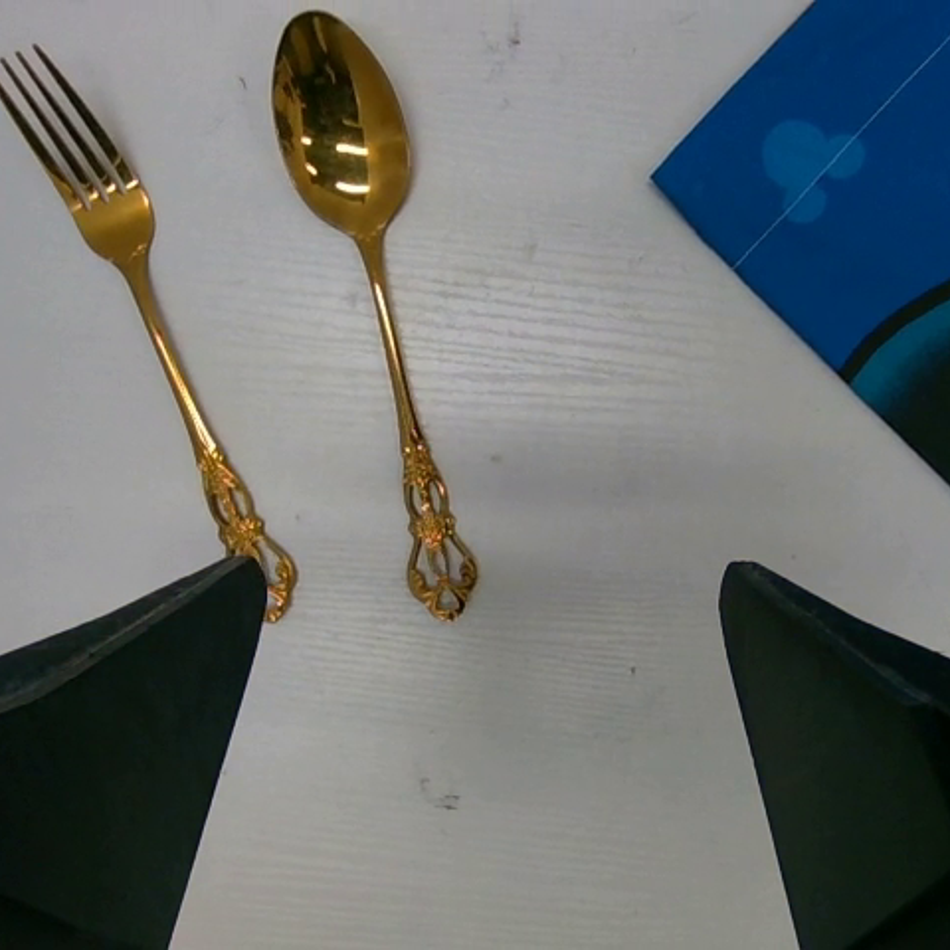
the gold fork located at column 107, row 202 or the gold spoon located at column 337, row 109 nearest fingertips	gold spoon
